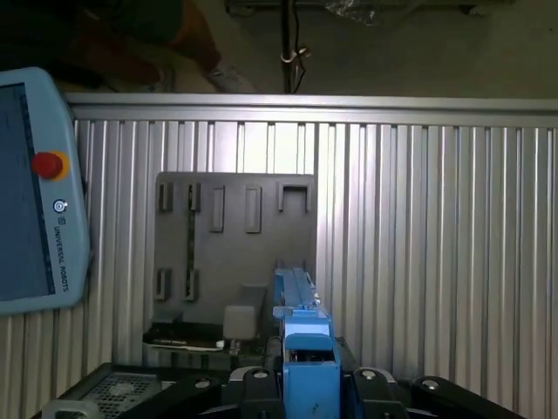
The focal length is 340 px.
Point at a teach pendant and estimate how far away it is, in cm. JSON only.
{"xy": [35, 182], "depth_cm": 41.4}
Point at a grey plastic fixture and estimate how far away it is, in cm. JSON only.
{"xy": [235, 244], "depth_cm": 43.1}
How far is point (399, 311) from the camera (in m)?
0.432
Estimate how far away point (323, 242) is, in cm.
43.6
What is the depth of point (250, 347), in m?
0.369
